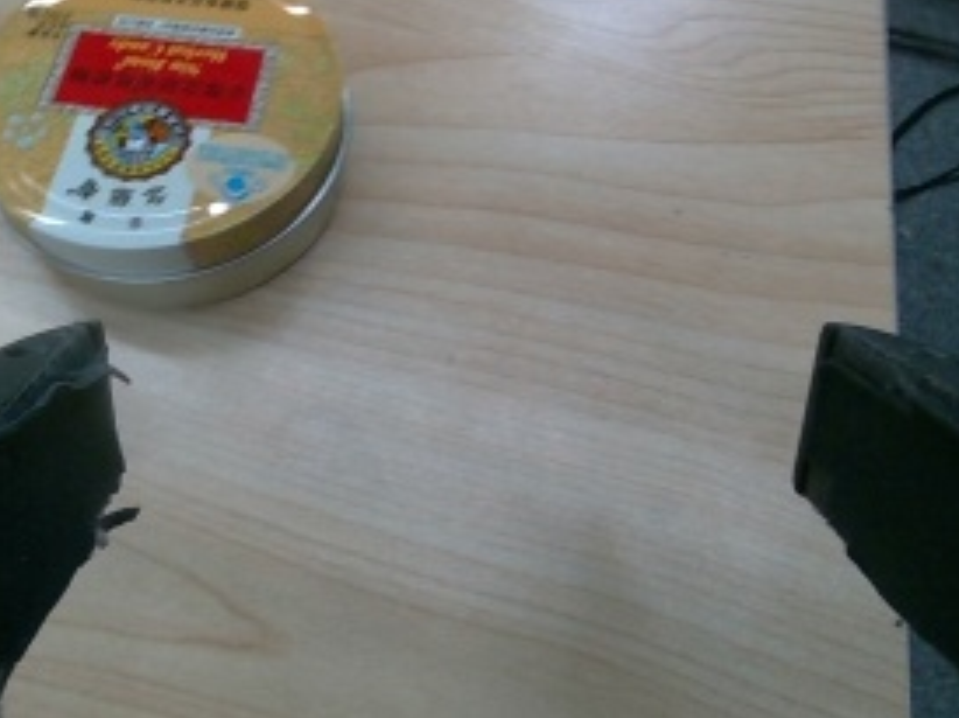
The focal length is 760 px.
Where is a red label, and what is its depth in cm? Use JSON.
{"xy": [124, 68], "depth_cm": 14.1}
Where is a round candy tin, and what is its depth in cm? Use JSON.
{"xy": [155, 124], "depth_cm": 13.6}
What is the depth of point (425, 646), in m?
0.121
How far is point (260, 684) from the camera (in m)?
0.118
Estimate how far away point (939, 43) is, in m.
1.145
